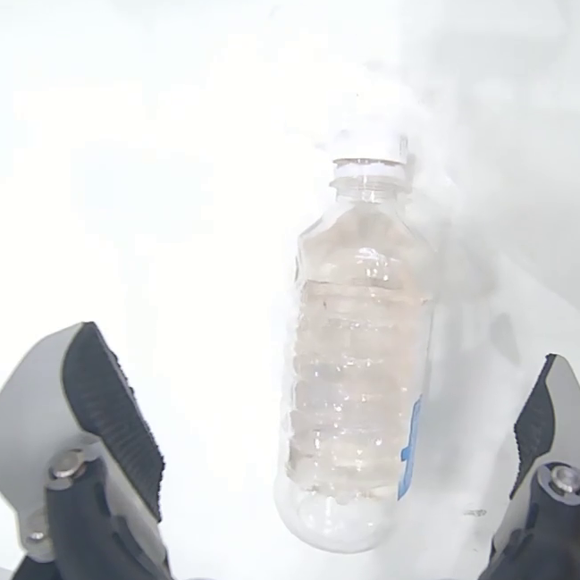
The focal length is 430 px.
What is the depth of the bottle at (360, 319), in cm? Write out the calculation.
True size ~ 17.6 cm
Opposite edges: (340, 551), (377, 127)
Apparent size = sqrt((377 - 340)**2 + (551 - 127)**2) = 426 px
Distance from the camera = focal length * true size / apparent size = 430 * 17.6 / 426 = 17.8 cm
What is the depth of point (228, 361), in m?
0.240
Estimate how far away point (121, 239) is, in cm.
22.6
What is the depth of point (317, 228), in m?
0.169
